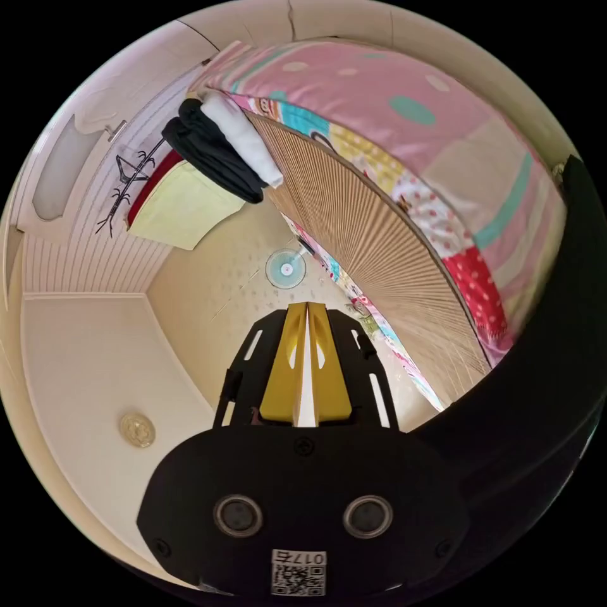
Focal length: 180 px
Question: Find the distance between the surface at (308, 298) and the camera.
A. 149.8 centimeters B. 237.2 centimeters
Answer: A

